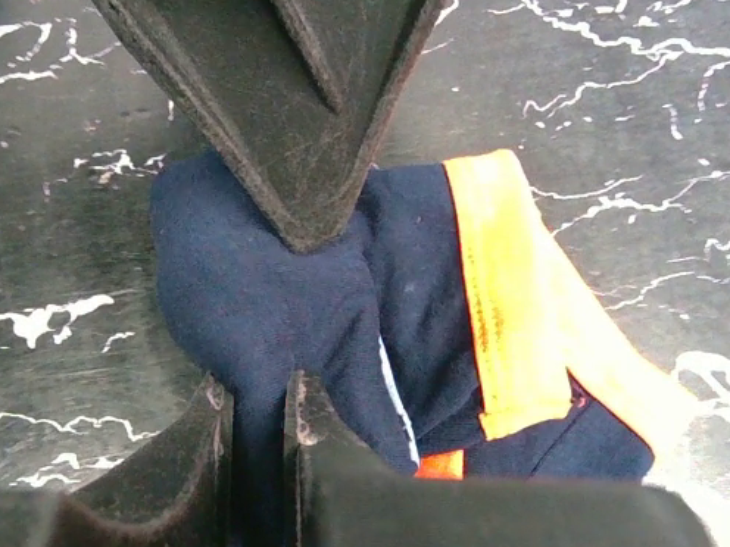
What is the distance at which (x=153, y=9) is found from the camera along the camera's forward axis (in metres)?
0.103

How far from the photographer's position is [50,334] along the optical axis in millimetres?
163

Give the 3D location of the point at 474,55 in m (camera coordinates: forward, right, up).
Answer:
(0.221, 0.036, 0.073)

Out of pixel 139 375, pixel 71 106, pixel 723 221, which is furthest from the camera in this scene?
pixel 723 221

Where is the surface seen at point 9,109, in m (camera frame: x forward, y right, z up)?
(0.185, -0.108, 0.050)

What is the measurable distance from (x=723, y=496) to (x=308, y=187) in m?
0.143

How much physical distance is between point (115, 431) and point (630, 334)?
148mm

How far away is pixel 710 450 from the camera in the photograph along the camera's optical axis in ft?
0.607

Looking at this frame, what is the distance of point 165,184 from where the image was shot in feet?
0.488

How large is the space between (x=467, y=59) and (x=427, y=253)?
3.43 inches

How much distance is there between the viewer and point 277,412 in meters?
0.127

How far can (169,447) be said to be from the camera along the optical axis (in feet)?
0.297

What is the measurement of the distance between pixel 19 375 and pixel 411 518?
0.157 metres

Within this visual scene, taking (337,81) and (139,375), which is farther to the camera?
(139,375)

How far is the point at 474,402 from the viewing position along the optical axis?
0.155 metres

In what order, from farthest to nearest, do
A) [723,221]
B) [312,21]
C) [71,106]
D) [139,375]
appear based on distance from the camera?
[723,221] → [71,106] → [139,375] → [312,21]

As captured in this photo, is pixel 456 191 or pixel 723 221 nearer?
pixel 456 191

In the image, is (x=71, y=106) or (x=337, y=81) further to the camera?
(x=71, y=106)

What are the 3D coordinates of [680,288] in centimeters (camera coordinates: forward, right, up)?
(20.2, 9.4, -0.5)

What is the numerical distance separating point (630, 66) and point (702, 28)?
3.6 centimetres

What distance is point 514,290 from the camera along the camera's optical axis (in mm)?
160

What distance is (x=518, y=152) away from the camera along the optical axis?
0.690ft

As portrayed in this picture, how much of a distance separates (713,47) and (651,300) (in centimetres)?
10.3
